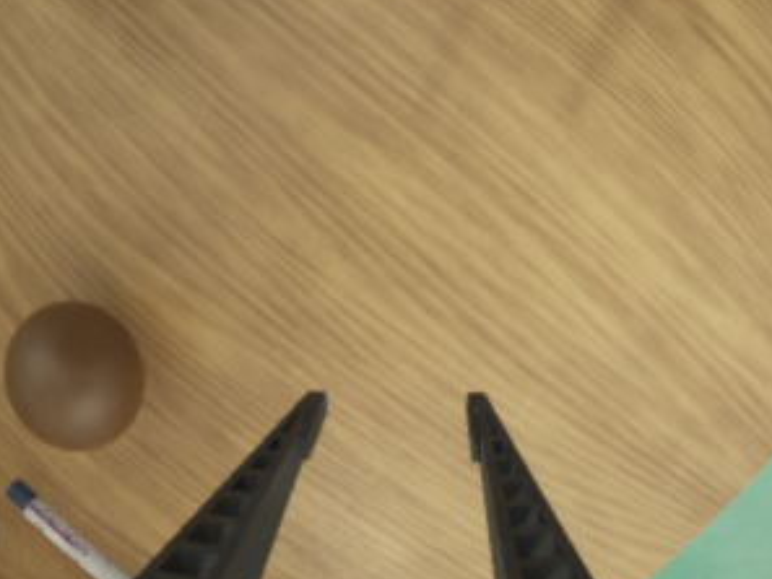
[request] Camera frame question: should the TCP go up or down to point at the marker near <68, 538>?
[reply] Down.
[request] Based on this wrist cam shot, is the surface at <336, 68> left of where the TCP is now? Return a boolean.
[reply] True
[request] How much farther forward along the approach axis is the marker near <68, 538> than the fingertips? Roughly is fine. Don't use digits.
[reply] Three centimetres.
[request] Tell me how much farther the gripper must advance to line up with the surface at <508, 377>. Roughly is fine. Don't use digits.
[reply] Four centimetres.
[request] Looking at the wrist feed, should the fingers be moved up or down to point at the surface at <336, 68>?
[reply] Up.
